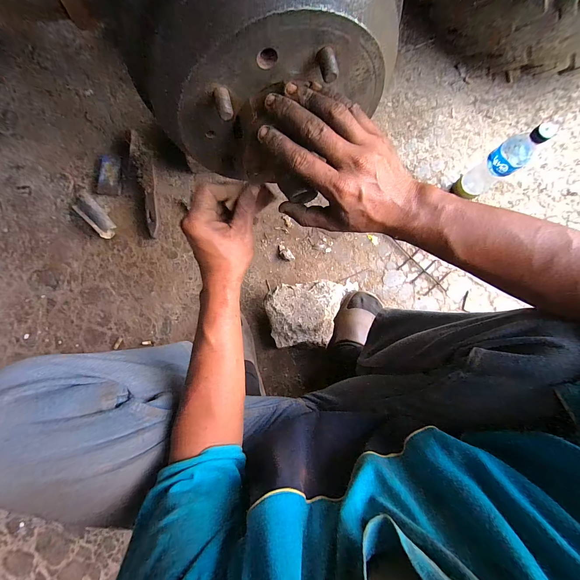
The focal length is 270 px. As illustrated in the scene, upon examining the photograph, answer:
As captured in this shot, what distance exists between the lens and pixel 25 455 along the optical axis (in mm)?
236

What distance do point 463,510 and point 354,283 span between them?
1.767ft

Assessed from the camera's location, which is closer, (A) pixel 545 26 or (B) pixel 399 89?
(A) pixel 545 26

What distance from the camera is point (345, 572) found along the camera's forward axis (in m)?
0.189

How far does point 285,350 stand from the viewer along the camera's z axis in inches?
27.05

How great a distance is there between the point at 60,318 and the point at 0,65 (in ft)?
2.130

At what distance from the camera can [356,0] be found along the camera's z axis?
200mm

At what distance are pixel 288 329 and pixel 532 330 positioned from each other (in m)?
0.418

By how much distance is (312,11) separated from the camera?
0.636 feet

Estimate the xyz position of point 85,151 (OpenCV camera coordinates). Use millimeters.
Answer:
(-528, -357, 686)

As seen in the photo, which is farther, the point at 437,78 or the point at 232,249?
the point at 437,78

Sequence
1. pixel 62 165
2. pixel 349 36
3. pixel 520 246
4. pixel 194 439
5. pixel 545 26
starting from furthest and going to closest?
pixel 62 165 → pixel 545 26 → pixel 194 439 → pixel 520 246 → pixel 349 36

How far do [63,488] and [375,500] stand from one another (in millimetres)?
300

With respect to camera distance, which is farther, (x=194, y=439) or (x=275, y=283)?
(x=275, y=283)

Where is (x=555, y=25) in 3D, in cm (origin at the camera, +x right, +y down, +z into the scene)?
(55.1, -54.9, 55.0)

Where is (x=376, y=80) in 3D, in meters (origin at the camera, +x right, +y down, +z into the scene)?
(0.088, -0.214, 0.271)

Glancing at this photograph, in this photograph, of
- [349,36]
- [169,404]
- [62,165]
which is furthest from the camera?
[62,165]

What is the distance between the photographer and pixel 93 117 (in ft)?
2.219

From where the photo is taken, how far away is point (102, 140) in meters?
0.680

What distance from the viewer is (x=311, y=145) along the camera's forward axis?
235mm

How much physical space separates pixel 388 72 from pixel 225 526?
100.7 cm

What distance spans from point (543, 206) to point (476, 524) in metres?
0.864

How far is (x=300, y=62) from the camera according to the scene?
23.2cm
